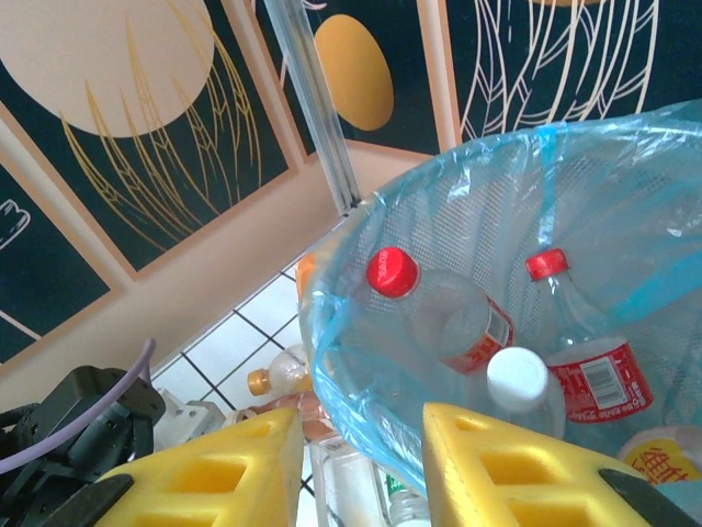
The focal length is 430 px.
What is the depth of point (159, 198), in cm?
63.8
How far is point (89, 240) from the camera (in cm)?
59.2
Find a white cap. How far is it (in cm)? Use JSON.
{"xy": [518, 373], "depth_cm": 23.6}
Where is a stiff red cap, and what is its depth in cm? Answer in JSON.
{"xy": [393, 271], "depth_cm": 26.4}
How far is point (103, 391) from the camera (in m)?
0.29
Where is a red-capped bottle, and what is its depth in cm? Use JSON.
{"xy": [454, 323], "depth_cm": 29.2}
